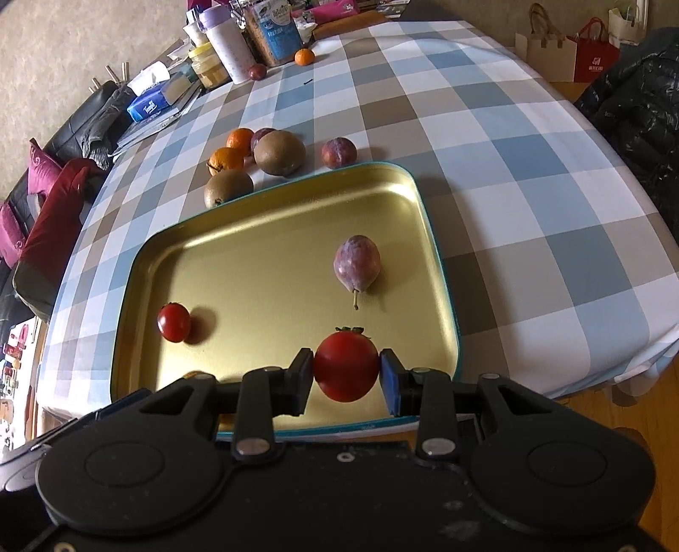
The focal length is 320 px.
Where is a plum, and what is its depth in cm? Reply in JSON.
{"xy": [357, 263], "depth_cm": 22.2}
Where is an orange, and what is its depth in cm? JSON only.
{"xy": [225, 158], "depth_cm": 34.0}
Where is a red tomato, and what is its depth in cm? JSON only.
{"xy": [173, 317], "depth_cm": 25.2}
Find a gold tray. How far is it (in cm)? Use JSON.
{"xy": [248, 265], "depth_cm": 28.8}
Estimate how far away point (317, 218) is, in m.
0.29
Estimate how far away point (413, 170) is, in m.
0.29
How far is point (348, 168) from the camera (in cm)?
26.7
